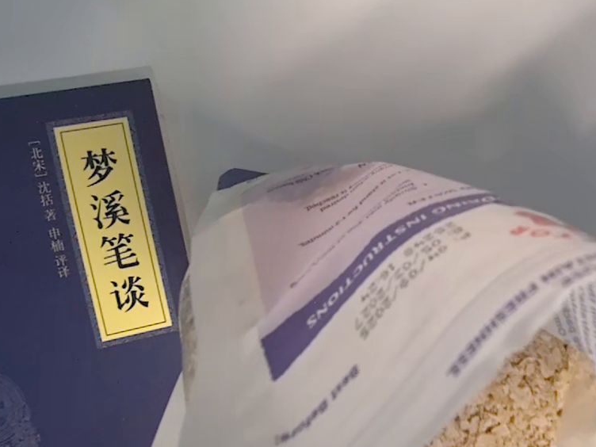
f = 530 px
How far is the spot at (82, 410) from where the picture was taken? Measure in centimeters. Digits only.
28
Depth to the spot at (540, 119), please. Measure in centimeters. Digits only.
27
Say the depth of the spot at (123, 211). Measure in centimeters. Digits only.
27
